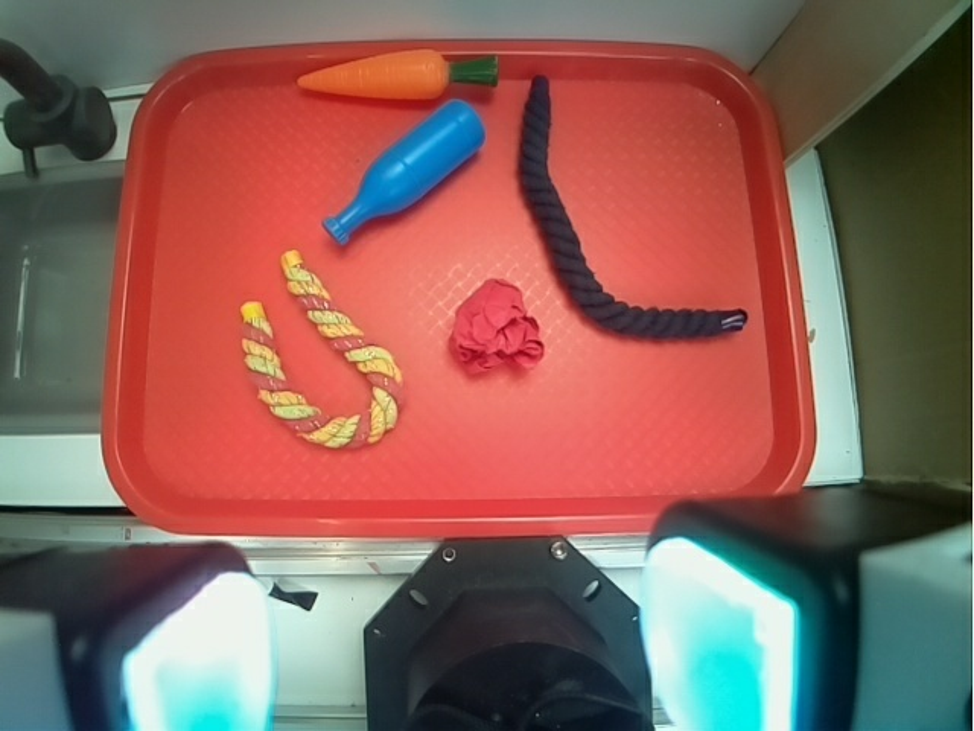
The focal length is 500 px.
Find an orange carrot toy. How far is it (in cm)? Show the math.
Pixel: (394, 73)
Endpoints: (309, 73), (496, 73)
Size in pixels = 496 - 309 = 187 px
Actual size: about 11.6 cm
Distance from the camera = focal length * actual size / size in pixels = 500 * 11.6 / 187 = 31.0 cm
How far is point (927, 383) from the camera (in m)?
0.259
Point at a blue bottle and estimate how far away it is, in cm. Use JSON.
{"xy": [404, 169], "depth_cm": 27.7}
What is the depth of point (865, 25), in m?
0.224
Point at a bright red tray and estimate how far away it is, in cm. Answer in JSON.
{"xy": [685, 425], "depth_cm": 29.3}
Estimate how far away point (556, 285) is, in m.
0.298
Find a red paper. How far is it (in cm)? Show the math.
Pixel: (498, 329)
Endpoints: (472, 294), (509, 369)
Size in pixels = sqrt((509 - 472)^2 + (369 - 294)^2) = 84 px
Actual size: about 4.9 cm
Distance from the camera = focal length * actual size / size in pixels = 500 * 4.9 / 84 = 29.2 cm
